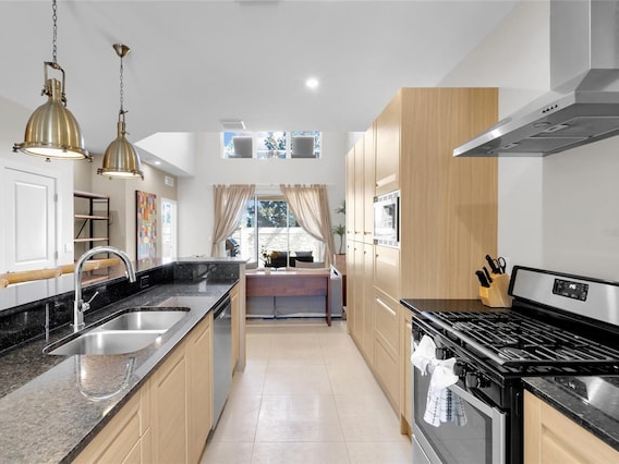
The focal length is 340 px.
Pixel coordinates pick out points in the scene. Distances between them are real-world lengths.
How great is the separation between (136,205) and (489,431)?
234 inches

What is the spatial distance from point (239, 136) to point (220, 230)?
2.26 meters

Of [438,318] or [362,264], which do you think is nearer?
[438,318]

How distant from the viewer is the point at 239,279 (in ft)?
10.1

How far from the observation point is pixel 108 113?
3.55 metres

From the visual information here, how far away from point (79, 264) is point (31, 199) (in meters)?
2.95

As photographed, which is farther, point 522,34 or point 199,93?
point 199,93

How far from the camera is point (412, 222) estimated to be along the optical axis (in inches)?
84.5

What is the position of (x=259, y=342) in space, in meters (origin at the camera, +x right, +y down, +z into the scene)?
(-0.59, 1.31, 3.97)

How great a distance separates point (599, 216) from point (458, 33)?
1432mm

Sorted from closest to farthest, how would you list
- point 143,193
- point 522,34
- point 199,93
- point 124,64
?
point 522,34
point 124,64
point 199,93
point 143,193

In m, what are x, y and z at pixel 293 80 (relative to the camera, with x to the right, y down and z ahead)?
(-0.14, -1.29, 2.86)

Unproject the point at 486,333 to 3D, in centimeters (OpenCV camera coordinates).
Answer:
(71, 41, 140)

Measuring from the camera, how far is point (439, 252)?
216cm

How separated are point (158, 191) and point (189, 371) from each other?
596 centimetres

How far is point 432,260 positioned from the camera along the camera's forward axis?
216cm

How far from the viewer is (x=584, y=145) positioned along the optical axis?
154cm

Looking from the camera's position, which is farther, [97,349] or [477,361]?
[97,349]

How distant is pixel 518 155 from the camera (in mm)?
1760

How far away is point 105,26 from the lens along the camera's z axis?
205 cm

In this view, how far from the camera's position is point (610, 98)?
1.09m

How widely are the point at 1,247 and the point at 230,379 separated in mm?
2679

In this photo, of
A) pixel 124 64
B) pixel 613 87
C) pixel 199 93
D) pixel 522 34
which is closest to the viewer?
pixel 613 87
